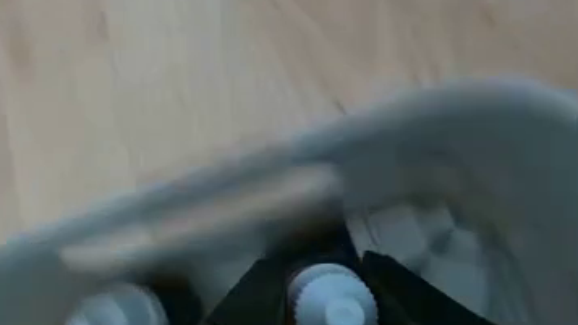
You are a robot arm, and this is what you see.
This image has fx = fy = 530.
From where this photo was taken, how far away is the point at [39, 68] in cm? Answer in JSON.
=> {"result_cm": 18}
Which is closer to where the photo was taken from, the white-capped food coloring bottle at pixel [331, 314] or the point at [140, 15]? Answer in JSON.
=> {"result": "white-capped food coloring bottle at pixel [331, 314]"}
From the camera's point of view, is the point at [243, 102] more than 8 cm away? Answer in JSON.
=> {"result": true}
